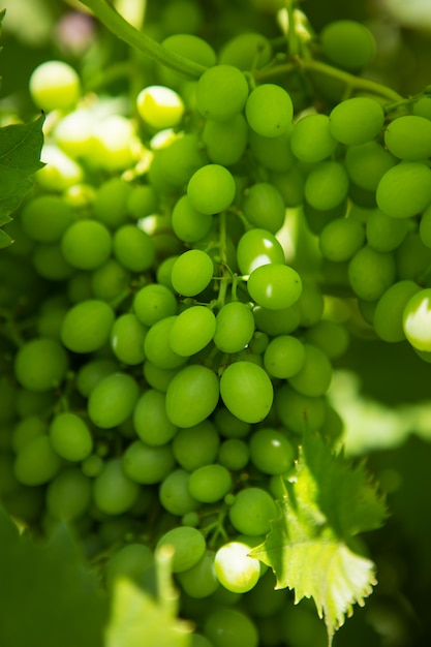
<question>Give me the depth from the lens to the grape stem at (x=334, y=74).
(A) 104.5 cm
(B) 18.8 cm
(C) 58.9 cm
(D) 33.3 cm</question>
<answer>(D) 33.3 cm</answer>
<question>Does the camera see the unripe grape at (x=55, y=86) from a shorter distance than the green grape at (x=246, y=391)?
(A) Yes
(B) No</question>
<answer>(B) No</answer>
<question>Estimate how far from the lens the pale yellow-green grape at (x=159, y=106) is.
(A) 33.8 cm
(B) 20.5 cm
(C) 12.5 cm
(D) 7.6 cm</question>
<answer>(A) 33.8 cm</answer>
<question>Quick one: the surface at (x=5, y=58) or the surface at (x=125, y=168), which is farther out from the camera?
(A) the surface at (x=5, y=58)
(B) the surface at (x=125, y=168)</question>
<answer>(A) the surface at (x=5, y=58)</answer>
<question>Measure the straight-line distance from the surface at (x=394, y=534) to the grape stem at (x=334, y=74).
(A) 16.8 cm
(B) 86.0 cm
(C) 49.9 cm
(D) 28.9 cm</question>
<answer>(A) 16.8 cm</answer>
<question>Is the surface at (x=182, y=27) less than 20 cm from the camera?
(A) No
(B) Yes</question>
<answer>(A) No</answer>
